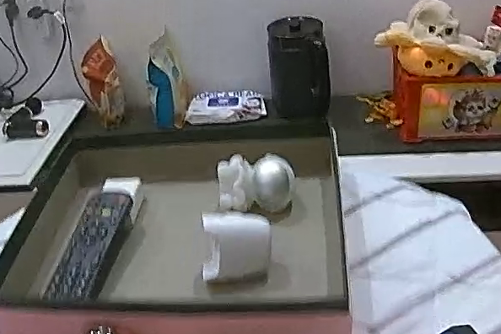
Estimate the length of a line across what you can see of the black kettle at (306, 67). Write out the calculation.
True span ≈ 13.8 cm
Endpoints: (269, 70), (329, 66)
Span in pixels = √((329 − 269)² + (70 − 66)²) = 60 px
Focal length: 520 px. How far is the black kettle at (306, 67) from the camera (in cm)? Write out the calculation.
Depth = focal length × true span / span in pixels = 520 × 13.8 / 60 = 119.6 cm
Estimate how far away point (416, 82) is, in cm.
101.0
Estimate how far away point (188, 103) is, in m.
1.334
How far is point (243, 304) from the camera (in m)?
0.333
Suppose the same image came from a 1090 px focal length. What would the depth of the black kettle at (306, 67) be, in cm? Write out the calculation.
Depth = focal length × true span / span in pixels = 1090 × 13.8 / 60 = 250.7 cm
